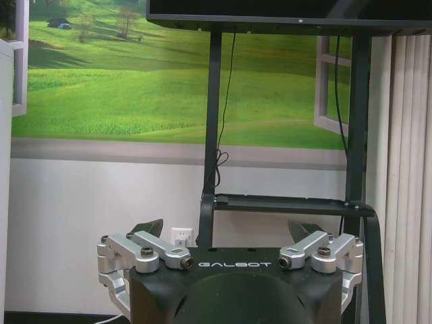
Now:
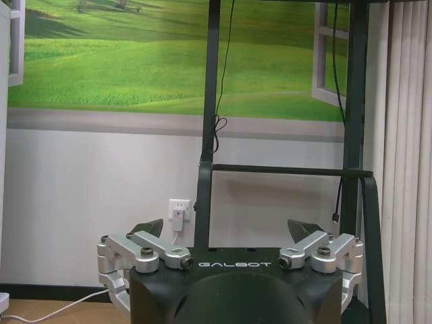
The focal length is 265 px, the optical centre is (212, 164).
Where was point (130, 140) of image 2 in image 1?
[132, 169]
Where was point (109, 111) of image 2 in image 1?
[111, 141]
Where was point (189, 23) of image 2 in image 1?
[190, 51]
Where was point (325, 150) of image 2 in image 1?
[327, 178]
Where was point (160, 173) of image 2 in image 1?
[163, 202]
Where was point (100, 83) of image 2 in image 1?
[102, 112]
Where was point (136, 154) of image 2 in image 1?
[138, 183]
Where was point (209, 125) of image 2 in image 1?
[211, 160]
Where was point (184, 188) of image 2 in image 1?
[186, 217]
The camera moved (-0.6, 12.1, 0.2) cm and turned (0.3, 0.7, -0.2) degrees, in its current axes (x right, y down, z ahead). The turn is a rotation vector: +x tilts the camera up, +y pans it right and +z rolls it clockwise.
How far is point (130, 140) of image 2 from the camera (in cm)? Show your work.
In image 1: (132, 169)
Lens distortion: small
With the camera's turn undone = (132, 169) rotated by (-0.3, -0.7, 0.2) degrees = (128, 170)
Disparity in y = 170 - 140 = 30 px
Pixels from centre = 170 - 164 = 6 px
Depth = (focal length * move down - pixels from centre * move ahead) / disparity = (265 * 12.1 - 6 * 0.2) / 30 = (3206.5 - 1.2) / 30 = 3205.3 / 30 = 106.8 cm
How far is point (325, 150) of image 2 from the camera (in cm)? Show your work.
In image 1: (327, 178)
Lens distortion: small
With the camera's turn undone = (327, 178) rotated by (-0.3, -0.7, 0.2) degrees = (323, 180)
Disparity in y = 180 - 150 = 30 px
Pixels from centre = 180 - 164 = 16 px
Depth = (focal length * move down - pixels from centre * move ahead) / disparity = (265 * 12.1 - 16 * 0.2) / 30 = (3206.5 - 3.2) / 30 = 3203.3 / 30 = 106.8 cm
